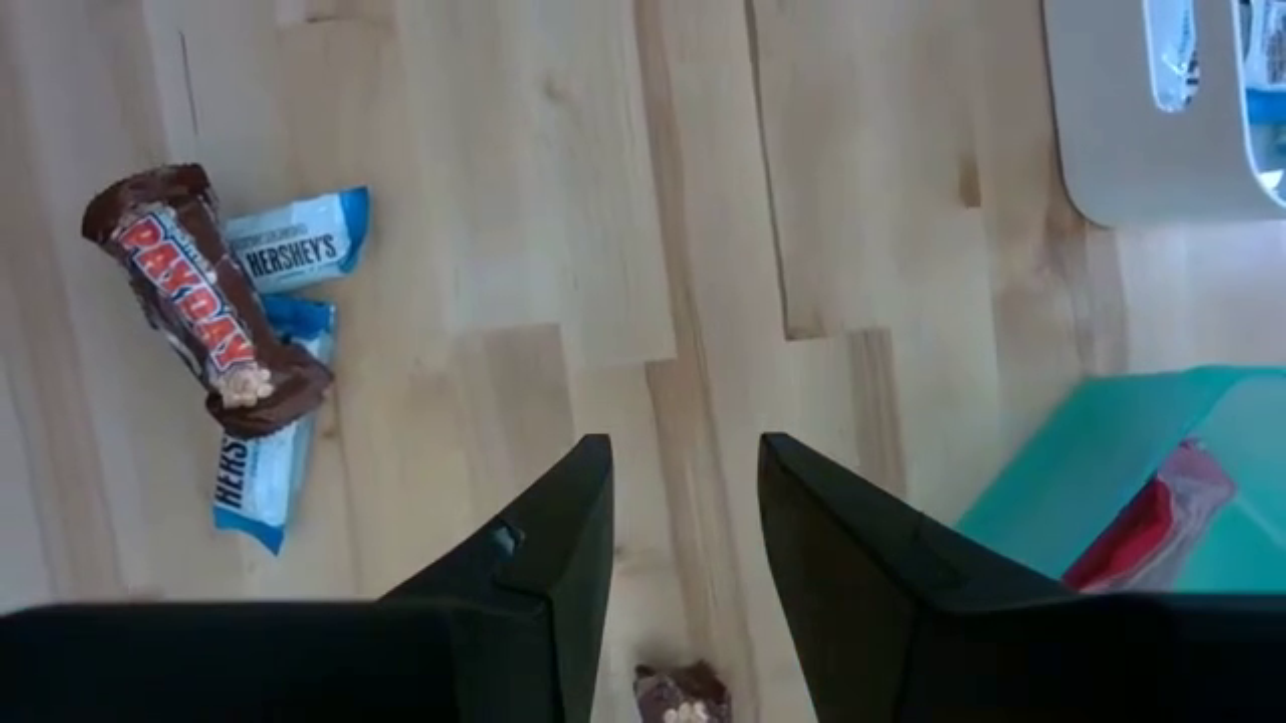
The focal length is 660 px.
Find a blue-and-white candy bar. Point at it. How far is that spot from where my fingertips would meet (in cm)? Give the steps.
Where the fingertips would meet: pixel (704, 470), depth ≈ 10.9 cm
Blue-and-white candy bar: pixel (296, 244), depth ≈ 23.0 cm
Forward = object depth - fingertip depth = 23.0 - 10.9 = 12.1 cm
Right of the fingertips ≈ -13.2 cm
Down from the fingertips ≈ -5.9 cm
Distance = √(forward² + right² + down²) = √(12.1² + (-13.2)² + (-5.9)²) = 18.9 cm
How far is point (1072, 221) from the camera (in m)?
0.267
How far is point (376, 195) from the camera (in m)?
0.246
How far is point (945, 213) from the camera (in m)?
0.263
